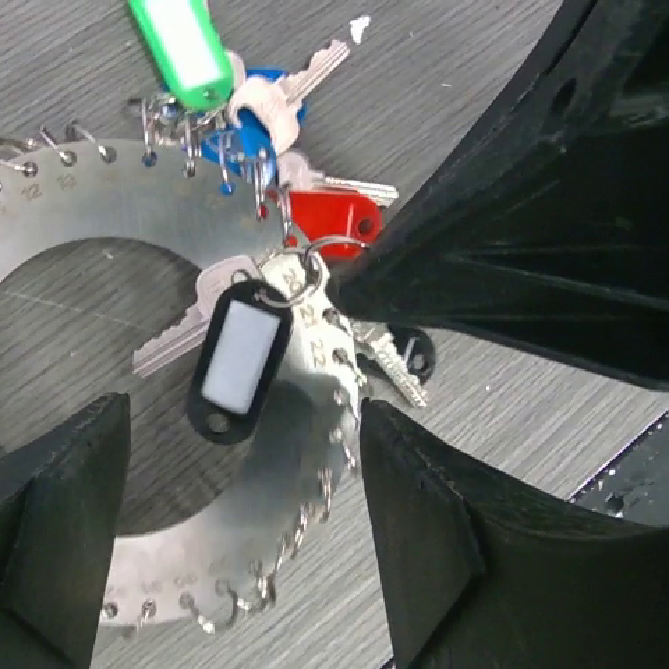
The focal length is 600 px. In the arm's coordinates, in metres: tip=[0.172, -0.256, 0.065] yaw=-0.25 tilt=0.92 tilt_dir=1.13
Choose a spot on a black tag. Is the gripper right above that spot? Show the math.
Black tag: at (243, 351)
Where the gripper would land: (229, 404)
Gap right in the image ~ 0.004 m
Gap up in the image ~ 0.014 m
Image right, in the arm's axes = (cos(yaw), sin(yaw)) = (cos(-0.25), sin(-0.25)) = (0.969, -0.247)
Image up, in the arm's axes = (-sin(yaw), cos(yaw)) = (0.247, 0.969)
Move = gap right * image right + gap up * image up = 0.004 * (0.969, -0.247) + 0.014 * (0.247, 0.969) = (0.007, 0.013) m
Target = tip + move = (0.172, -0.256) + (0.007, 0.013) = (0.179, -0.243) m
Length of the move = sqrt(0.007**2 + 0.013**2) = 0.015 m
Lined up (within 0.02 m)? 0.015 < 0.02, so yes
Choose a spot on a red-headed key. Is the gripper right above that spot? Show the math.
Red-headed key: at (329, 209)
Where the gripper would land: (229, 404)
Gap right in the image ~ 0.036 m
Gap up in the image ~ 0.060 m
Image right, in the arm's axes = (cos(yaw), sin(yaw)) = (cos(-0.25), sin(-0.25)) = (0.969, -0.247)
Image up, in the arm's axes = (-sin(yaw), cos(yaw)) = (0.247, 0.969)
Move = gap right * image right + gap up * image up = 0.036 * (0.969, -0.247) + 0.060 * (0.247, 0.969) = (0.050, 0.049) m
Target = tip + move = (0.172, -0.256) + (0.050, 0.049) = (0.222, -0.207) m
Length of the move = sqrt(0.050**2 + 0.049**2) = 0.070 m
Lined up (within 0.02 m)? 0.070 >= 0.02, so no
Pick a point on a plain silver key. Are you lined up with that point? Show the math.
Plain silver key: at (181, 337)
Where the gripper would land: (229, 404)
Gap right in the image ~ -0.009 m
Gap up in the image ~ 0.019 m
Image right, in the arm's axes = (cos(yaw), sin(yaw)) = (cos(-0.25), sin(-0.25)) = (0.969, -0.247)
Image up, in the arm's axes = (-sin(yaw), cos(yaw)) = (0.247, 0.969)
Move = gap right * image right + gap up * image up = -0.009 * (0.969, -0.247) + 0.019 * (0.247, 0.969) = (-0.004, 0.021) m
Target = tip + move = (0.172, -0.256) + (-0.004, 0.021) = (0.168, -0.235) m
Length of the move = sqrt((-0.004)**2 + 0.021**2) = 0.021 m
Lined up (within 0.02 m)? 0.021 >= 0.02, so no
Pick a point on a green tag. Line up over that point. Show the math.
Green tag: at (181, 38)
Where the gripper would land: (229, 404)
Gap right in the image ~ -0.011 m
Gap up in the image ~ 0.109 m
Image right, in the arm's axes = (cos(yaw), sin(yaw)) = (cos(-0.25), sin(-0.25)) = (0.969, -0.247)
Image up, in the arm's axes = (-sin(yaw), cos(yaw)) = (0.247, 0.969)
Move = gap right * image right + gap up * image up = -0.011 * (0.969, -0.247) + 0.109 * (0.247, 0.969) = (0.016, 0.108) m
Target = tip + move = (0.172, -0.256) + (0.016, 0.108) = (0.188, -0.148) m
Length of the move = sqrt(0.016**2 + 0.108**2) = 0.109 m
Lined up to begin with (within 0.02 m)? 0.109 >= 0.02, so no
